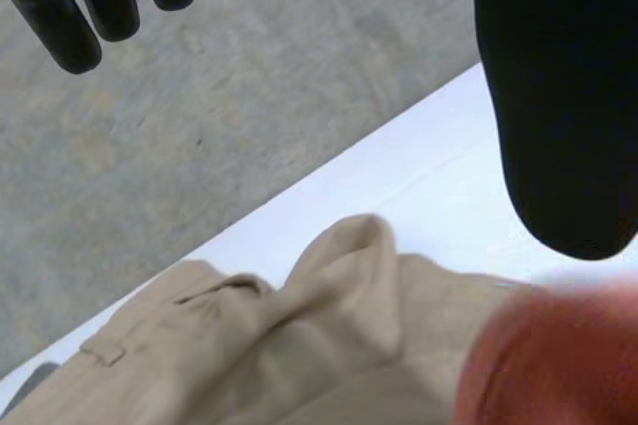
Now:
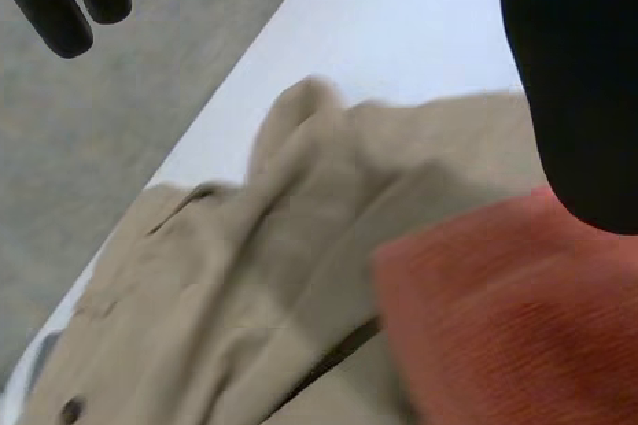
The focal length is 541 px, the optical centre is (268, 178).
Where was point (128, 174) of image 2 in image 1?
[173, 240]
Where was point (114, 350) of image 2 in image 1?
[106, 400]
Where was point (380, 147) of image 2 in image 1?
[420, 299]
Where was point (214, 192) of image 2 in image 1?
[253, 285]
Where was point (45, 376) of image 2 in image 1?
[29, 401]
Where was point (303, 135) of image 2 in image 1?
[351, 263]
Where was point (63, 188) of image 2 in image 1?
[112, 231]
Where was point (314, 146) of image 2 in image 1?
[358, 276]
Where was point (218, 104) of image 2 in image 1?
[278, 206]
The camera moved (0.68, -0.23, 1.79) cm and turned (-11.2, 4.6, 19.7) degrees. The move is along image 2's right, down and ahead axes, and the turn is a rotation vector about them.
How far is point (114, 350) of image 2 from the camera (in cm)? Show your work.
In image 1: (106, 400)
Lens distortion: small
Without the rotation = (106, 400) rotated by (11.2, -4.6, -19.7) degrees = (135, 335)
Parallax in x = 135 - 114 = 21 px
Pixels from centre = 135 - 268 = -133 px
Depth = (focal length * move right - pixels from centre * move ahead) / parallax = (541 * 0.68 - (-133) * 1.79) / 21 = (367.88 - (-238.07)) / 21 = 605.95 / 21 = 28.9 cm
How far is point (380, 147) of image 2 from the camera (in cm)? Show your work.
In image 1: (420, 299)
Lens distortion: small
Without the rotation = (420, 299) rotated by (11.2, -4.6, -19.7) degrees = (386, 143)
Parallax in x = 386 - 380 = 6 px, too small to triangulate
Estimated depth ~ 26.5 cm
